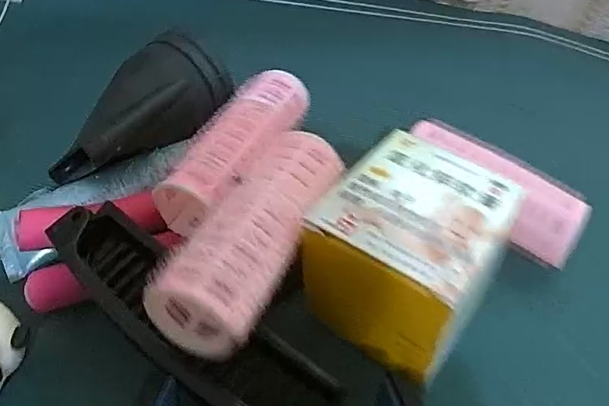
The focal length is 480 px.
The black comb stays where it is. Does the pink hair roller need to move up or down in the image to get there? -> Down.
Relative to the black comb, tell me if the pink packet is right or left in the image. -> Right.
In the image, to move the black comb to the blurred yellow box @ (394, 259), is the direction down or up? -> Up.
